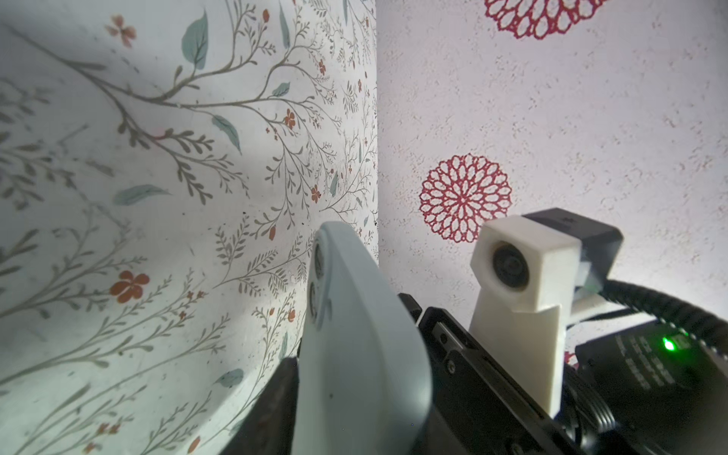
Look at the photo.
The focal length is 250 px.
How far would I have to move to get from the spot at (270,225) to the spot at (262,216) in a straight line? (Unit: cm) Tell me briefly. About 1.1 cm apart.
How far would I have to move to get from the spot at (217,155) to the spot at (474,112) in a straight line? (Unit: cm) Tell me briefly. About 49.4 cm apart.
How far would I have to move to get from the spot at (469,125) to the spot at (581,209) in a straight line? (Unit: cm) Tell me briefly. About 24.1 cm apart.
How far from the camera would you say the spot at (262,216) is? (Unit: cm) Tell me briefly. Around 19.5 cm.
Now determine: the spot at (70,206) or the spot at (474,112), which is farther from the camera? Answer in a sentence. That would be the spot at (474,112).
How far is the spot at (217,155) from where the picture was taken? (Unit: cm) Tell me briefly. 15.5 cm from the camera.
